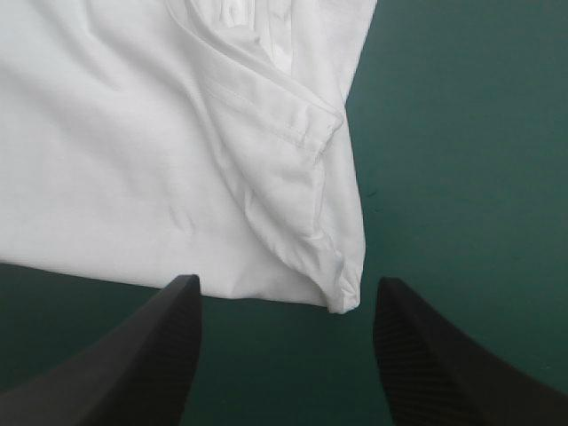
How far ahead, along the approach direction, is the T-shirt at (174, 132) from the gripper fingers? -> around 15.4 cm
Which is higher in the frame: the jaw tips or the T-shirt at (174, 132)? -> the T-shirt at (174, 132)
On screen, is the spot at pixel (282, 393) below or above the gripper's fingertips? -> below
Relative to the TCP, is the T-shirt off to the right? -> no
